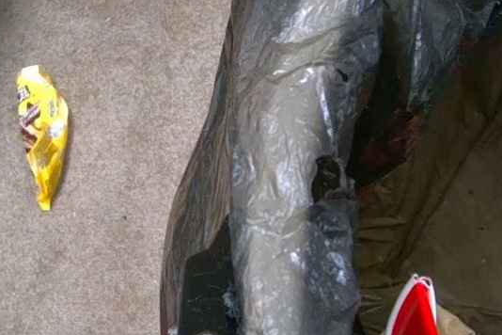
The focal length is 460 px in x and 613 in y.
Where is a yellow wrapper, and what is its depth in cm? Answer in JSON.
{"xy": [41, 135], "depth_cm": 63.6}
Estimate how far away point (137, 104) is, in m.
0.70
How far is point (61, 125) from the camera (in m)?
0.66
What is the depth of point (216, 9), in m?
0.80
